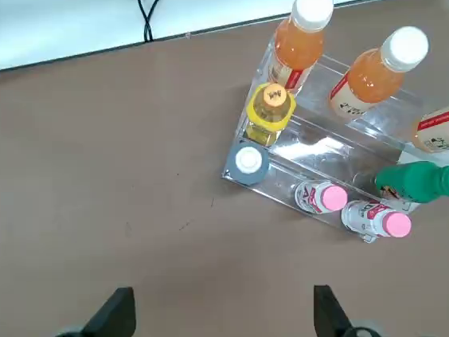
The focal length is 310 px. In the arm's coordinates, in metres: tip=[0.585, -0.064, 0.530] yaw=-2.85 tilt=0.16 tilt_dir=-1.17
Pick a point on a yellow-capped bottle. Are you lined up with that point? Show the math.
Yellow-capped bottle: pixel (271, 105)
Where the gripper would land: (245, 216)
Offset right in the image: about 0.039 m
Offset up in the image: about 0.155 m
Image right, in the arm's axes = (cos(yaw), sin(yaw)) = (cos(-2.85), sin(-2.85)) = (-0.958, -0.287)
Image up, in the arm's axes = (-sin(yaw), cos(yaw)) = (0.287, -0.958)
Move = offset right * image right + offset up * image up = 0.039 * (-0.958, -0.287) + 0.155 * (0.287, -0.958) = (0.007, -0.160) m
Goal = tip + move = (0.585, -0.064) + (0.007, -0.160) = (0.592, -0.224) m
Distance to move = sqrt(0.007^2 + (-0.160)^2) = 0.160 m
Lined up (within 0.02 m)? 0.160 >= 0.02, so no
